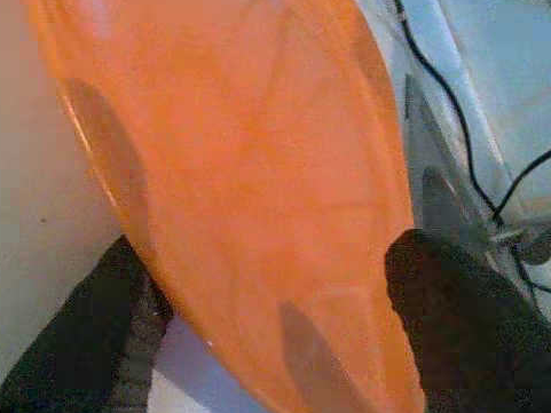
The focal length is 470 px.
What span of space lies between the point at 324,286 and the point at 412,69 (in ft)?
1.08

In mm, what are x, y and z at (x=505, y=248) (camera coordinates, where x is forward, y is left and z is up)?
(587, -280, -53)

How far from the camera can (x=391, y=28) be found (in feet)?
1.33

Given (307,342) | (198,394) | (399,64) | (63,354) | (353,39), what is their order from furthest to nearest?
(399,64) → (353,39) → (307,342) → (198,394) → (63,354)

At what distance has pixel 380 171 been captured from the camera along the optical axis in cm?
24.3

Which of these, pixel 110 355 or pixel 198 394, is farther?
pixel 198 394

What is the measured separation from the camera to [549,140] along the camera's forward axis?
51.8 cm

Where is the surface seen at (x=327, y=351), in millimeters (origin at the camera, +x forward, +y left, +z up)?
(135, -15, -42)

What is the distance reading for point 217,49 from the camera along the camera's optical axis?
5.72 inches

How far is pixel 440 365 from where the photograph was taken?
8.0 centimetres

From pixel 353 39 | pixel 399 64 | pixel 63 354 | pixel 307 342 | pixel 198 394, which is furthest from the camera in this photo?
pixel 399 64

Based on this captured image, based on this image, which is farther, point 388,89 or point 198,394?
point 388,89

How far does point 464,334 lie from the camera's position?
74 mm

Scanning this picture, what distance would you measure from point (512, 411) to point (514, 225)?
1.737 feet

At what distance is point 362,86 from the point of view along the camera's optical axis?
0.25m

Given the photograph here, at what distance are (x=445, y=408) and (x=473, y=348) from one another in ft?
0.04

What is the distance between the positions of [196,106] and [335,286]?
7.6 centimetres

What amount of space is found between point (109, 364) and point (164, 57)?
0.08 m

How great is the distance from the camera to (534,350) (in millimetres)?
66

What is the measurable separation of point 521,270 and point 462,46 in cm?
33.7

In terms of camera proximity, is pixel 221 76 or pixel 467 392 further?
pixel 221 76

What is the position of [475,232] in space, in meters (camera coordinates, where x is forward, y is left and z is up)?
(0.505, -0.210, -0.029)

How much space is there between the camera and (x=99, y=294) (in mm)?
70
